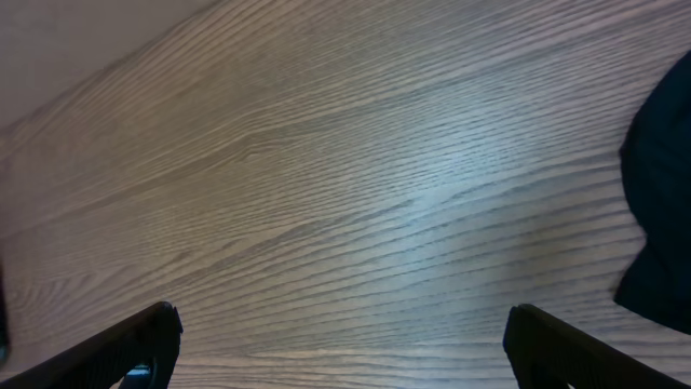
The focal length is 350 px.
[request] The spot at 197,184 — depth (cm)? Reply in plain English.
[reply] The distance between the lens and the spot at 197,184 is 39.2 centimetres.
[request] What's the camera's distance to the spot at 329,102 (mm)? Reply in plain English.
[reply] The spot at 329,102 is at a depth of 327 millimetres.
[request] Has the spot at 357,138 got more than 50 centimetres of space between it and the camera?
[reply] No
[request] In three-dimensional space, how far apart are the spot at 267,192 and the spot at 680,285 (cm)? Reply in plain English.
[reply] In the real scene, the spot at 267,192 and the spot at 680,285 are separated by 32.7 centimetres, point to point.
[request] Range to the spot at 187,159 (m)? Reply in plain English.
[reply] The range from the camera to the spot at 187,159 is 0.398 metres.
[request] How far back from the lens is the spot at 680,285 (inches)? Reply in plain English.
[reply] In camera coordinates, the spot at 680,285 has a depth of 8.8 inches.
